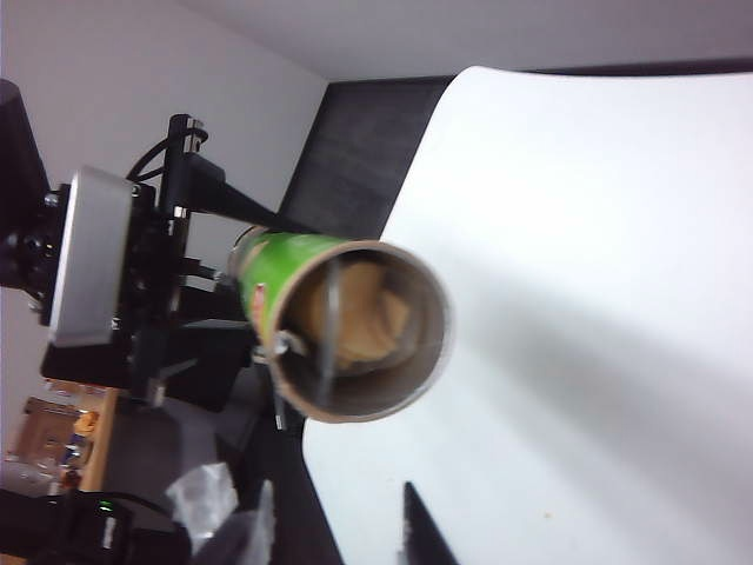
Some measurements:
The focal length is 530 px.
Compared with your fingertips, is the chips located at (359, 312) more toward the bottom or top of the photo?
top

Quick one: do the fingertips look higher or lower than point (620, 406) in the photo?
lower

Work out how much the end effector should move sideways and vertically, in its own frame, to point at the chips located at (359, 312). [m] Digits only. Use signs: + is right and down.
[-0.003, 0.040]

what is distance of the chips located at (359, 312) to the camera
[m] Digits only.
0.213

